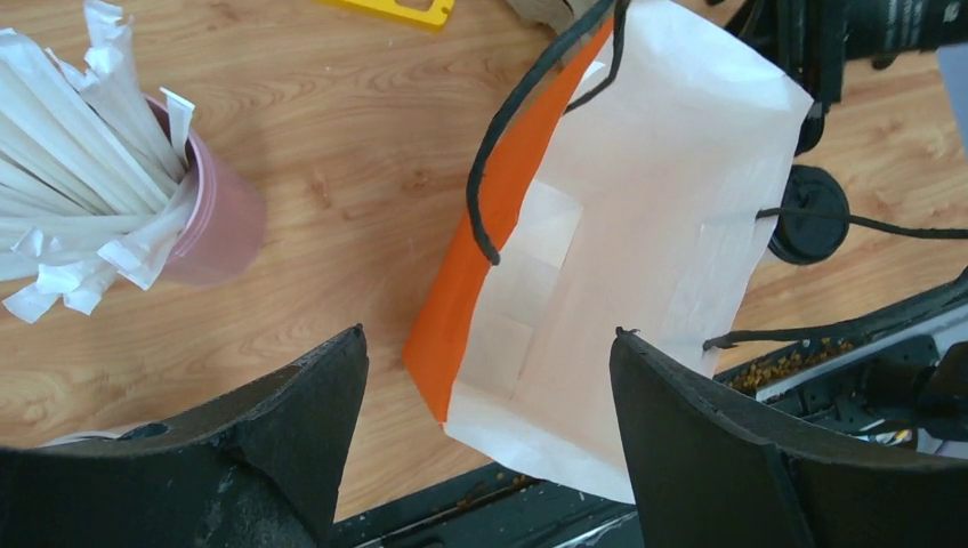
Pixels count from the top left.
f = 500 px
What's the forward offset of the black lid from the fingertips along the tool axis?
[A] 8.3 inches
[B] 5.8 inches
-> A
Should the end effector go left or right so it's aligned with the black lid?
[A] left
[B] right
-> B
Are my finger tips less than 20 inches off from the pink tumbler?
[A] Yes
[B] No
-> A
